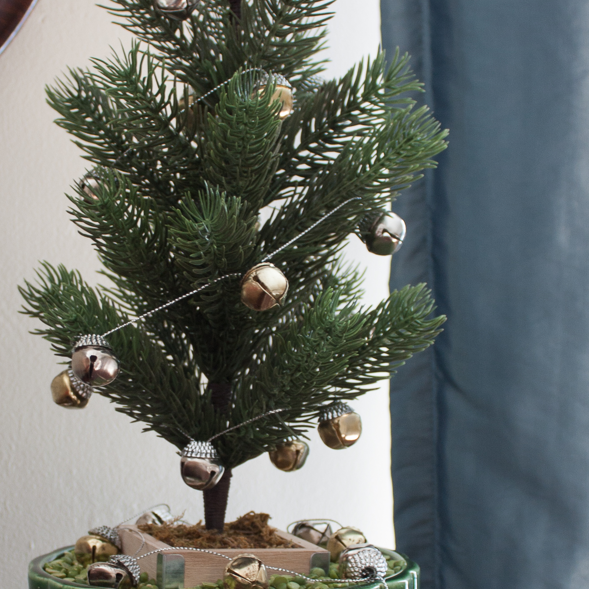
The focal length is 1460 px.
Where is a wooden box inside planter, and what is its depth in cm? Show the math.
Location: (218, 561)
Endpoints: (123, 551), (328, 558)
Apparent size = √((328 − 123)² + (558 − 551)²) = 205 px
Real size ≈ 10.5 cm
Depth = focal length × real size ÷ apparent size = 1460 × 10.5 ÷ 205 = 74.8 cm
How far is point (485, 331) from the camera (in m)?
0.962
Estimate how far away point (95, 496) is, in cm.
104.8
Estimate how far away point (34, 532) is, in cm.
102.5
